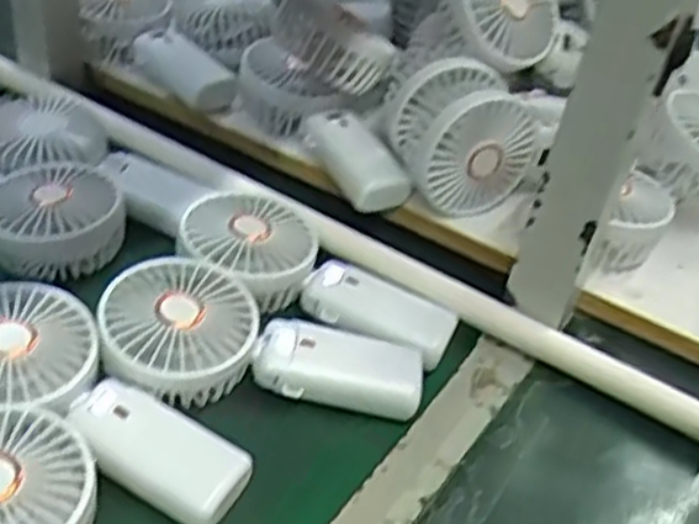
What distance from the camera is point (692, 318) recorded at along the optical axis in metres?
0.56

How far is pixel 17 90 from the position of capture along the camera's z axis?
67.3cm

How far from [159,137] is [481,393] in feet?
0.98

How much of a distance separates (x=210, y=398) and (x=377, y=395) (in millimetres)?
94

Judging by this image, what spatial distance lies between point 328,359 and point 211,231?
0.11 metres

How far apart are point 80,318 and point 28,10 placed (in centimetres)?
29.7

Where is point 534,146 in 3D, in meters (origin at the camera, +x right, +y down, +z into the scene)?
(0.126, -0.079, 0.605)

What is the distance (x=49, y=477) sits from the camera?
393mm

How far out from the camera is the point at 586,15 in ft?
2.23

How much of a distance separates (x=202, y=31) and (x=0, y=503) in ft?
1.40

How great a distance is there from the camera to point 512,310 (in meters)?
0.53

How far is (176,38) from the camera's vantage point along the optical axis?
0.68 metres

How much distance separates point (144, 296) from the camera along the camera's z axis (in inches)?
19.11

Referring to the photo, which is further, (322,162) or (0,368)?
(322,162)

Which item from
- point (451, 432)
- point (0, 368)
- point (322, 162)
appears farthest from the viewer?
point (322, 162)

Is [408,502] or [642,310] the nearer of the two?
[408,502]

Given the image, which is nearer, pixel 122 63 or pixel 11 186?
pixel 11 186

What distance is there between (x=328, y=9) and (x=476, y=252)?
0.620 feet

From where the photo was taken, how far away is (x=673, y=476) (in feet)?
1.61

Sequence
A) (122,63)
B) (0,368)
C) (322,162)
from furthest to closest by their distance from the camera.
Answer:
(122,63) > (322,162) > (0,368)

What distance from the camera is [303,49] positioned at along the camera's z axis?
23.47 inches

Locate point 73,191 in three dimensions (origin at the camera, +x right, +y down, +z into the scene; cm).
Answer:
(-17.6, -4.5, 55.3)

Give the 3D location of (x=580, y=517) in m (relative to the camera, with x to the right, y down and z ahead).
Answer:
(0.119, 0.132, 0.457)
